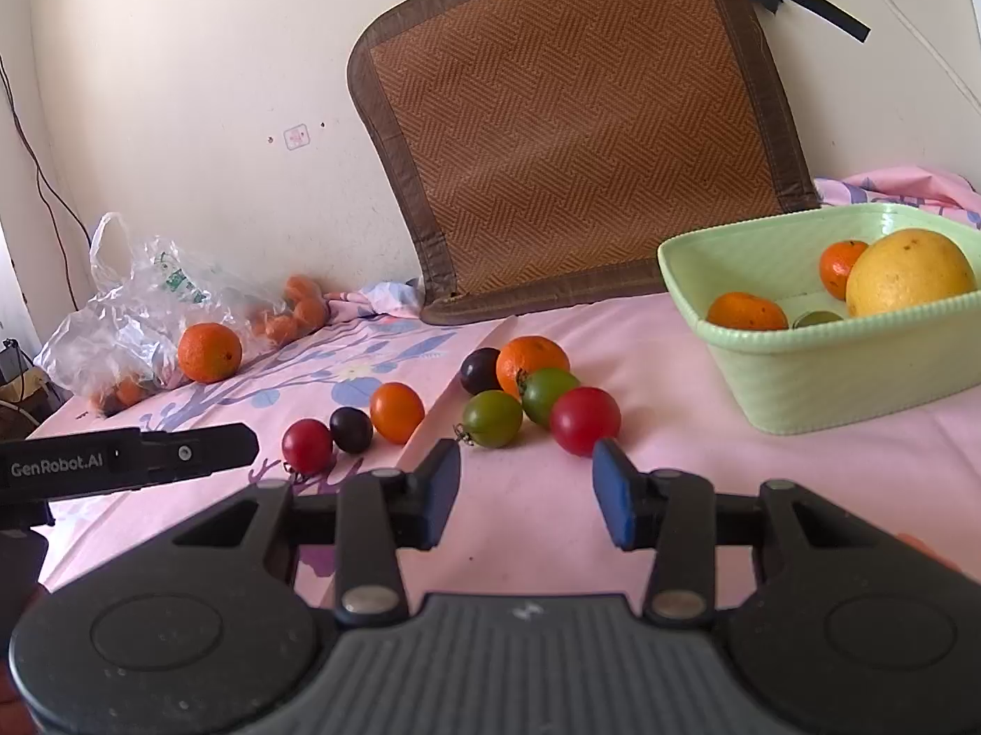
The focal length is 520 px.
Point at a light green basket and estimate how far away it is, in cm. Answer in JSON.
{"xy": [809, 378], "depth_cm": 16.7}
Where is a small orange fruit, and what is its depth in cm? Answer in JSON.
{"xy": [837, 261], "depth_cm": 26.6}
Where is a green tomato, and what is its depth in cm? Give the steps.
Position in the image: (545, 384)
Endpoints: (527, 414), (560, 369)
Size in the image = √((560 - 527)² + (414 - 369)²) = 56 px
True size ≈ 2.6 cm
Distance = focal length · true size / size in the image = 520 · 2.6 / 56 = 24.1 cm
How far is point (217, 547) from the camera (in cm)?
6.6
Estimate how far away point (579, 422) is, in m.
0.210
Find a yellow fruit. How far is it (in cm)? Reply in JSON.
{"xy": [907, 268], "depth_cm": 16.3}
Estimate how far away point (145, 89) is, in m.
0.534
